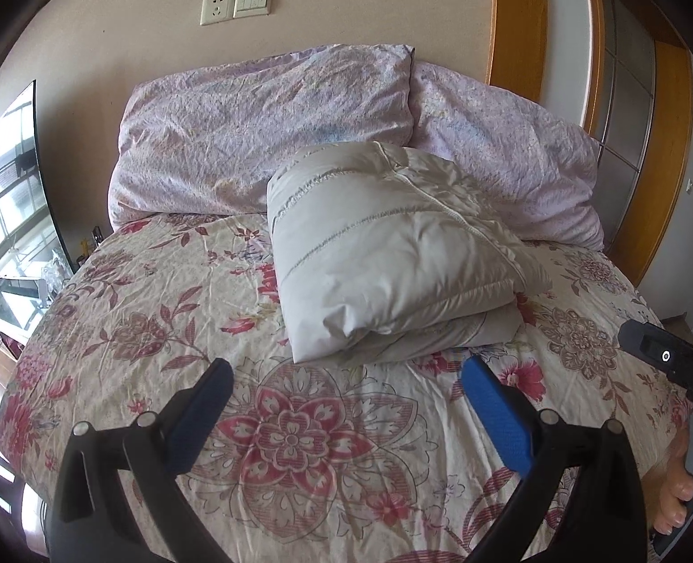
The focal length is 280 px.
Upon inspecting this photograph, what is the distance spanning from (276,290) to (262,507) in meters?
0.23

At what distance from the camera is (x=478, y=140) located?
41.9 cm

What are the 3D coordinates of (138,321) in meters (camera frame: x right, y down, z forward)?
(-0.242, 0.045, 0.250)

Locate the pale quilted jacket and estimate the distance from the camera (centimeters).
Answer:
(387,256), 20.1 centimeters

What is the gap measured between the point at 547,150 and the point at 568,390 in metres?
0.47

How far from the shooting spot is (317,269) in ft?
0.70

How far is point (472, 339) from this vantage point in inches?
9.59

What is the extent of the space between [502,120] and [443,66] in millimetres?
195

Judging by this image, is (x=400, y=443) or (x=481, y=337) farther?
(x=481, y=337)

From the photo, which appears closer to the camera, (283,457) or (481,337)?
(283,457)

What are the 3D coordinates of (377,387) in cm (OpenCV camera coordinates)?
(2.6, 9.1, 22.1)

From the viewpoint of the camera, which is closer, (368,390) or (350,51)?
(368,390)

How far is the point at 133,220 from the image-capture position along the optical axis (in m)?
0.44

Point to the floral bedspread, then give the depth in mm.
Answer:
[306,440], 180 mm

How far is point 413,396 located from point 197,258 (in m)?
0.33

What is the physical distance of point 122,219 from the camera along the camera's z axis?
0.43m

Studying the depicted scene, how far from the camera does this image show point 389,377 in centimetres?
23.0

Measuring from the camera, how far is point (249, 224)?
0.43 meters

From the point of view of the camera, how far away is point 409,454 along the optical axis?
172 millimetres
